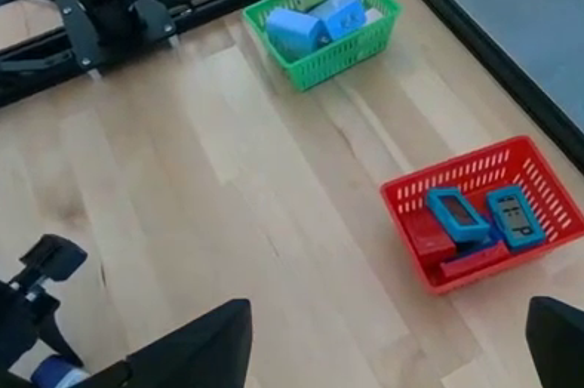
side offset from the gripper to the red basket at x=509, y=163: Right 14.4 centimeters
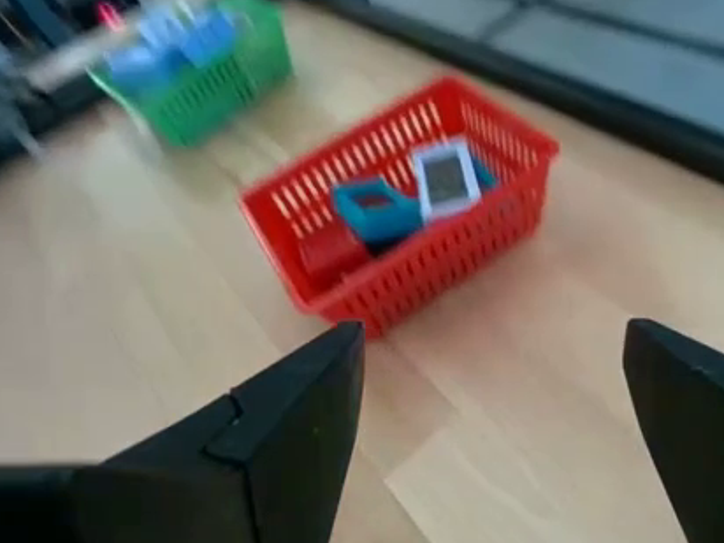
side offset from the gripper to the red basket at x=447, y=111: Left 1.1 centimeters
